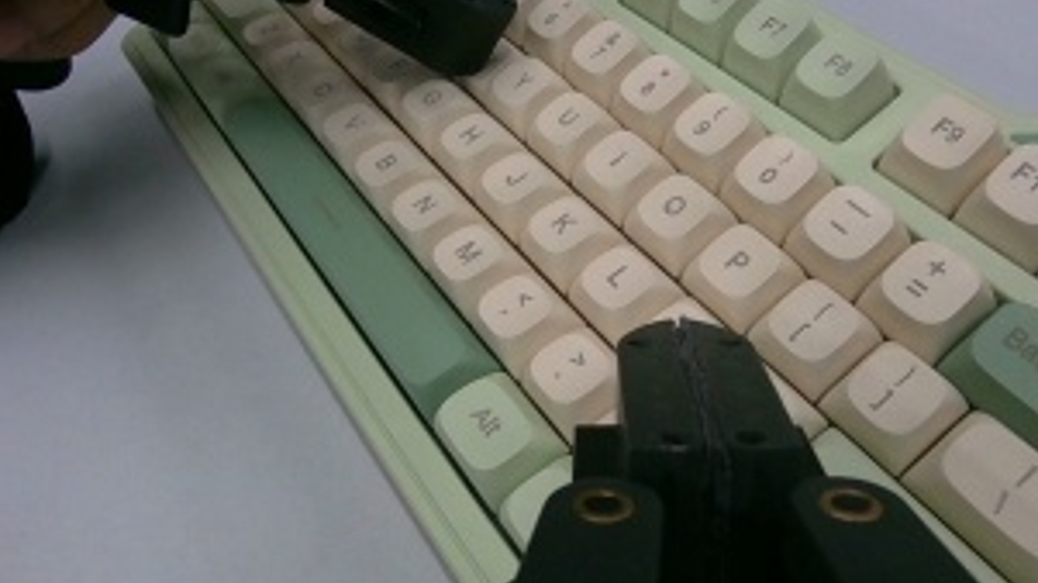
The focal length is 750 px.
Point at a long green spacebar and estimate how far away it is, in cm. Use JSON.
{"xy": [432, 353], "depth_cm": 14.9}
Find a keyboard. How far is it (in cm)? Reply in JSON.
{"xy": [1036, 308], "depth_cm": 12.3}
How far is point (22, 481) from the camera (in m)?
0.184
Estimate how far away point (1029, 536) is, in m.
0.110
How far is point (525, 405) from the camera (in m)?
0.141
